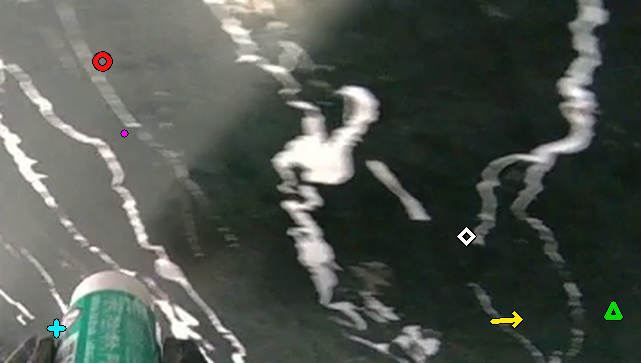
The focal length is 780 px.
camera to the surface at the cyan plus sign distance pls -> 21.4 centimeters
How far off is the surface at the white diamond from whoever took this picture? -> 11.5 centimeters
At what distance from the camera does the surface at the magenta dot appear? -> 13.5 centimeters
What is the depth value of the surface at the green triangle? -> 11.2 centimeters
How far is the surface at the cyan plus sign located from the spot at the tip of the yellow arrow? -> 14.2 centimeters
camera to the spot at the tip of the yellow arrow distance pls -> 12.2 centimeters
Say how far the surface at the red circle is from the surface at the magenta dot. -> 1.5 centimeters
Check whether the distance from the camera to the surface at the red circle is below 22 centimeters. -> yes
